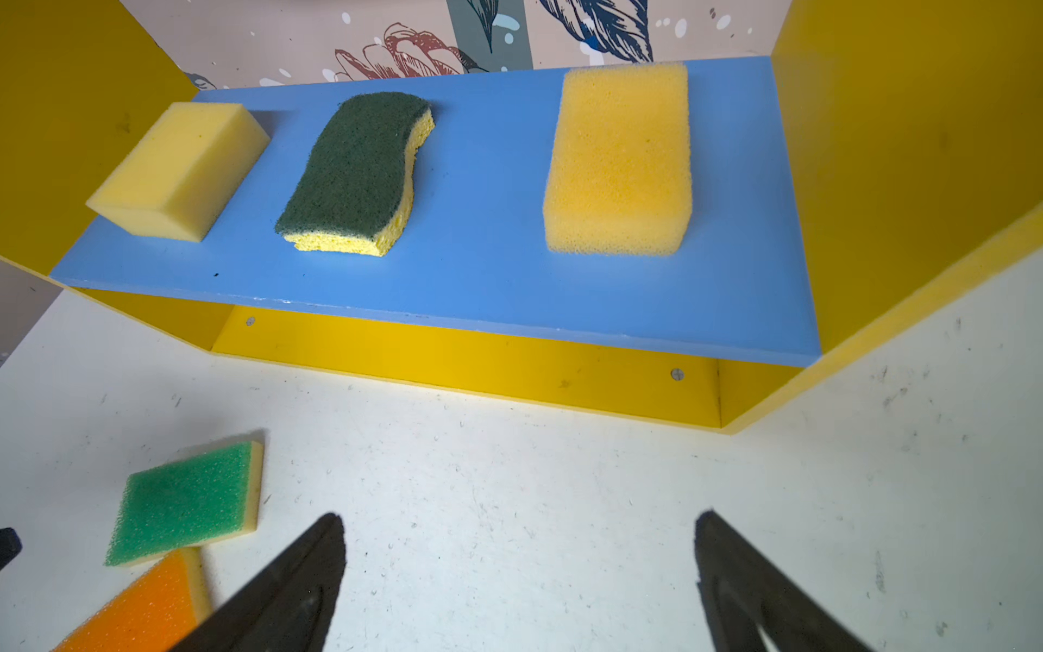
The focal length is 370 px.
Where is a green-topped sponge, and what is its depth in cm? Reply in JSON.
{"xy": [349, 205], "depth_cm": 20.9}
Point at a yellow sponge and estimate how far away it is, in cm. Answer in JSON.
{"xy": [617, 202], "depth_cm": 17.5}
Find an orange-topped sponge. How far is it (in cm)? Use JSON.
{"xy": [161, 607], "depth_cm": 27.5}
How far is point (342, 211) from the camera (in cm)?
20.7
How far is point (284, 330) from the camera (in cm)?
37.8
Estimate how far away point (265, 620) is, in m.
0.07
